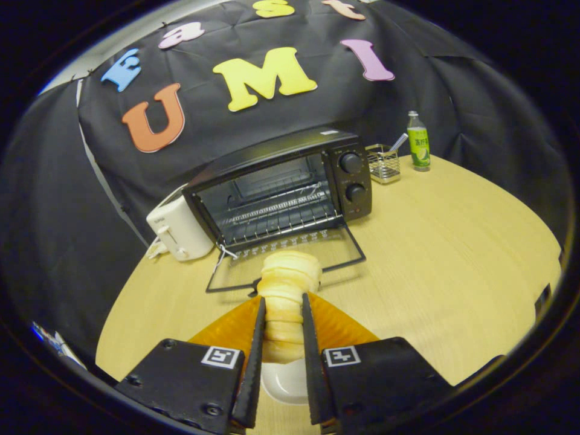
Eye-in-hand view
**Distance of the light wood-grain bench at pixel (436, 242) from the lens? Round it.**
27 cm.

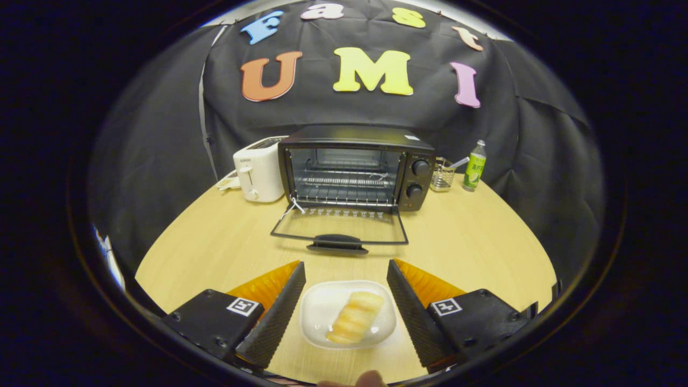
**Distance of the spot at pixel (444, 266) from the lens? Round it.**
27 cm.

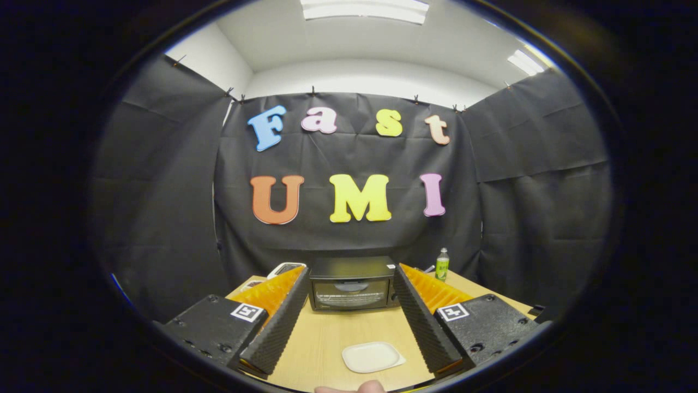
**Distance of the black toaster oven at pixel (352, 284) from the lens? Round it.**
50 cm.

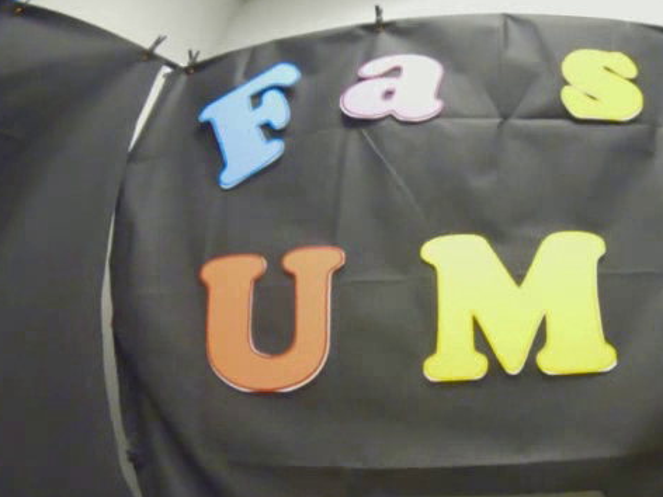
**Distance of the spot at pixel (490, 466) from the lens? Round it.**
64 cm.

